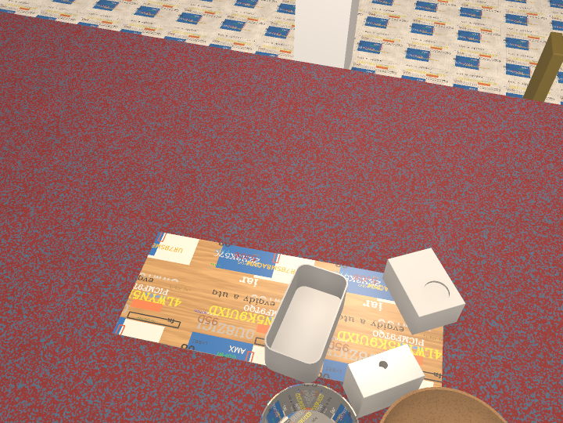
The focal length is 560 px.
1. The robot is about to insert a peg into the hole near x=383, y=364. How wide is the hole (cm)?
1.2
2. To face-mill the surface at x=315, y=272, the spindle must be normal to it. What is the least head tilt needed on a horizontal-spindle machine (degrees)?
0
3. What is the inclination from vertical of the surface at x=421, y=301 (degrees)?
90
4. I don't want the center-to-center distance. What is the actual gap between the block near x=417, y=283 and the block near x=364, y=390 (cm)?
5.8
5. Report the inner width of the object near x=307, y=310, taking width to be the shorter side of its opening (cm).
7.9
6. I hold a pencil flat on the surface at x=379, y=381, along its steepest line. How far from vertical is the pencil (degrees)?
90
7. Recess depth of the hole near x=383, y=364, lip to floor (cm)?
1.8
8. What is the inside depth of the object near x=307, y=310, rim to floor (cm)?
6.0
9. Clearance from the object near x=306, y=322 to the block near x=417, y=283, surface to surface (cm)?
8.0
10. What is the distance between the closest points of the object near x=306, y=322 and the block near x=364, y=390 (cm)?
3.7
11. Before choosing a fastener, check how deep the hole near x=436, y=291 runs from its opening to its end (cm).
0.4
